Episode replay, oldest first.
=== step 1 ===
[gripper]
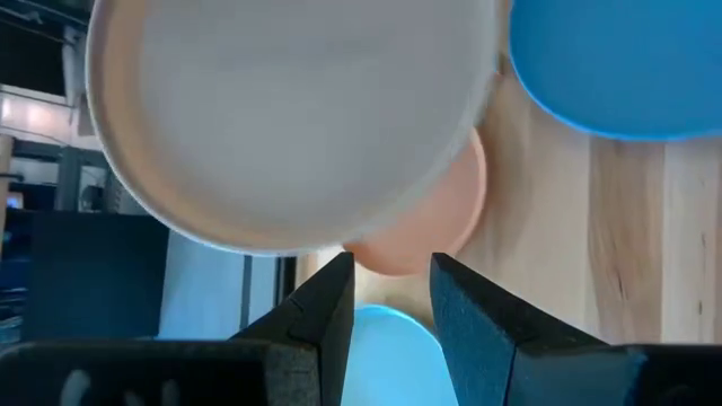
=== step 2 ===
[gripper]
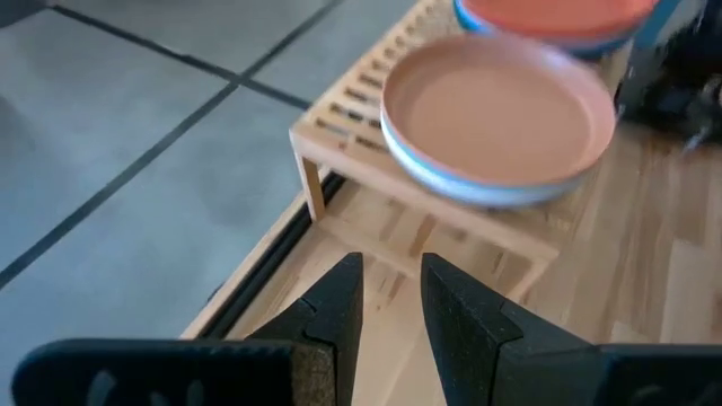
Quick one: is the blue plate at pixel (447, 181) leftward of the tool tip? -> No.
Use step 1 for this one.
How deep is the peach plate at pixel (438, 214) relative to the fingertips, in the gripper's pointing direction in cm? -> Approximately 23.1 cm.
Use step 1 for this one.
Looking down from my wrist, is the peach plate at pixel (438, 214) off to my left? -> No.
